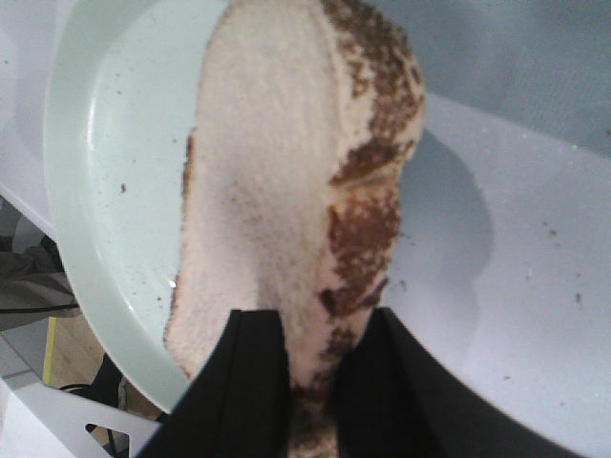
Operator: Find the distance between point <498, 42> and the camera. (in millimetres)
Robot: It's about 126 millimetres away.
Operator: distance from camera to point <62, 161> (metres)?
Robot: I'd say 0.234 metres.
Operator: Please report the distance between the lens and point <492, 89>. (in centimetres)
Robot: 12.9 centimetres or so.
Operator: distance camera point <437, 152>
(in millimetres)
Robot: I'd say 139 millimetres.
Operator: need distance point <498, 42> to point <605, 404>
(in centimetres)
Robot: Just about 10.0 centimetres.
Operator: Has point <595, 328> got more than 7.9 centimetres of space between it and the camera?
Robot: Yes
